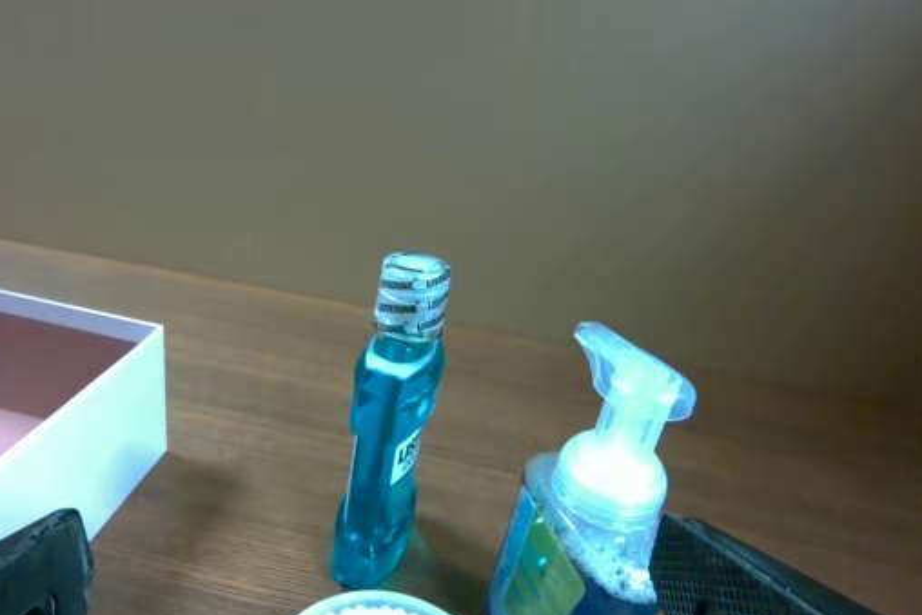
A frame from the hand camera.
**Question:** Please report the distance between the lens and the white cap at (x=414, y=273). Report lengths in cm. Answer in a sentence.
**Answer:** The white cap at (x=414, y=273) has a depth from the camera of 25.3 centimetres.

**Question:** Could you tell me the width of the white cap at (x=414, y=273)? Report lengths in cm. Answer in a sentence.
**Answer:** The white cap at (x=414, y=273) is roughly 3.1 centimetres across.

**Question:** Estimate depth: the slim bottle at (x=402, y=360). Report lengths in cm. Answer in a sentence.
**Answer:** In this image, the depth of the slim bottle at (x=402, y=360) is roughly 26.0 centimetres.

